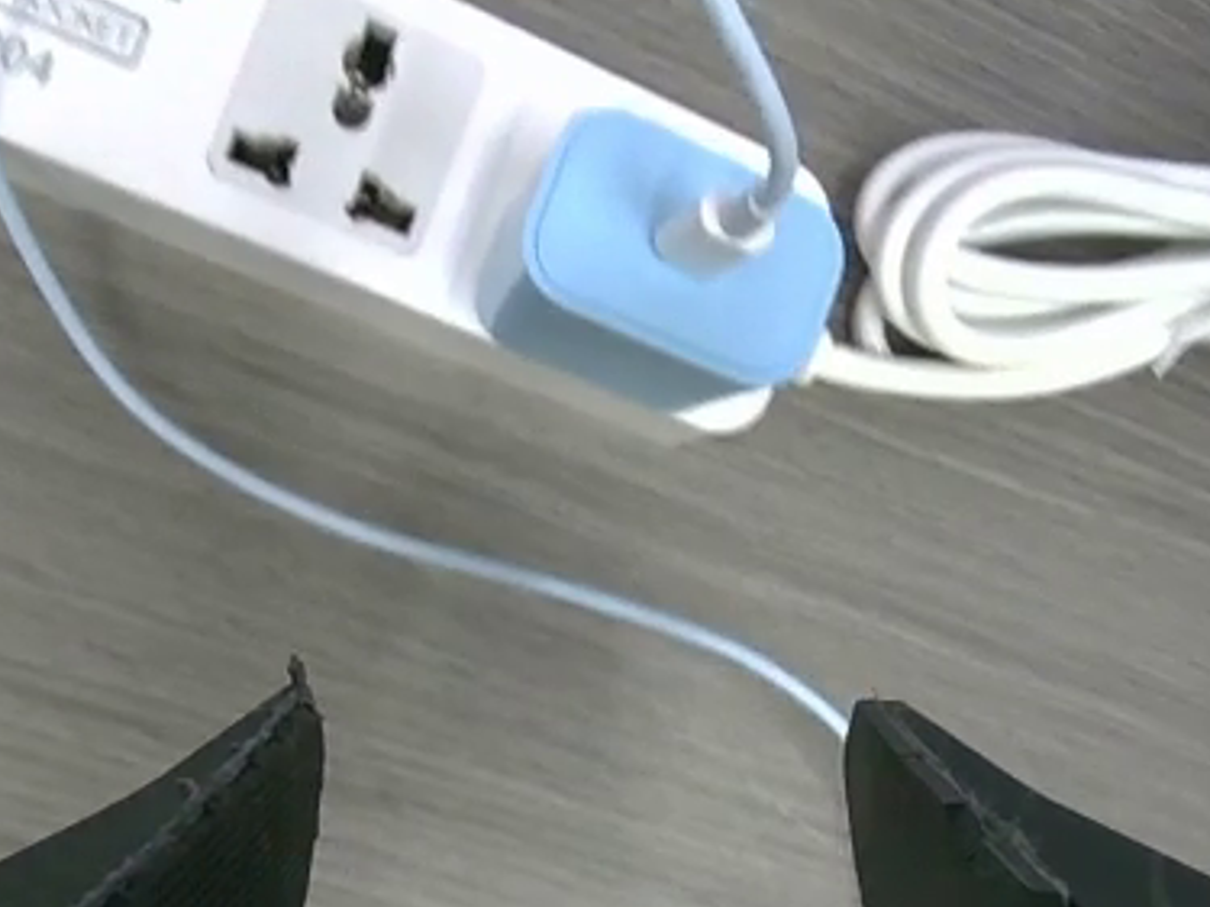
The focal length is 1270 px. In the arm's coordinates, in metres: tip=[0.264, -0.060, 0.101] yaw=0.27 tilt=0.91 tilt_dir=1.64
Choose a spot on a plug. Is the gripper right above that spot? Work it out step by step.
Plug: pixel (666, 330)
Going straight down, the gripper lands at: (477, 681)
Gap right in the picture ≈ 0.018 m
Gap up in the picture ≈ 0.053 m
Picture right, in the arm's axes = (cos(yaw), sin(yaw)) = (cos(0.27), sin(0.27)) = (0.964, 0.267)
Picture up, in the arm's axes = (-sin(yaw), cos(yaw)) = (-0.267, 0.964)
Move = gap right · picture right + gap up · picture up = 0.018 · (0.964, 0.267) + 0.053 · (-0.267, 0.964) = (0.003, 0.056) m
Target = tip + move = (0.264, -0.060) + (0.003, 0.056) = (0.267, -0.004) m
Distance to move = √(0.003² + 0.056²) = 0.056 m
Lined up (within 0.02 m)? 0.056 ≥ 0.02, so no
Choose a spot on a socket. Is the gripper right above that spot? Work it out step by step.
Socket: pixel (221, 79)
Going straight down, the gripper lands at: (477, 681)
Gap right in the picture ≈ -0.044 m
Gap up in the picture ≈ 0.094 m
Picture right, in the arm's axes = (cos(yaw), sin(yaw)) = (cos(0.27), sin(0.27)) = (0.964, 0.267)
Picture up, in the arm's axes = (-sin(yaw), cos(yaw)) = (-0.267, 0.964)
Move = gap right · picture right + gap up · picture up = -0.044 · (0.964, 0.267) + 0.094 · (-0.267, 0.964) = (-0.068, 0.079) m
Target = tip + move = (0.264, -0.060) + (-0.068, 0.079) = (0.196, 0.019) m
Distance to move = √((-0.068)² + 0.079²) = 0.104 m
Lined up (within 0.02 m)? 0.104 ≥ 0.02, so no
